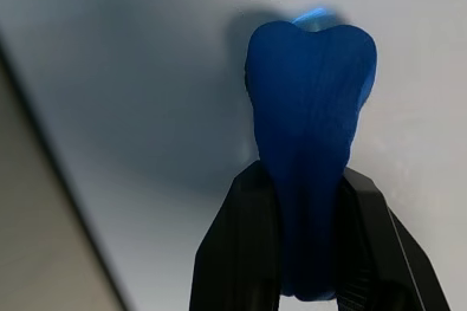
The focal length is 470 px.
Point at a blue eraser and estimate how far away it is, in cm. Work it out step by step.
Position in the image: (310, 78)
Opposite edges: (298, 298), (313, 32)
Apparent span = √((313 − 298)² + (298 − 32)²) = 266 px
Real span ≈ 7.1 cm
Depth = focal length × real span ÷ apparent span = 470 × 7.1 ÷ 266 = 12.5 cm
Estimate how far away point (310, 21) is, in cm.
15.6
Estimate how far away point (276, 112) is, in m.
0.12
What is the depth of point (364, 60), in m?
0.12
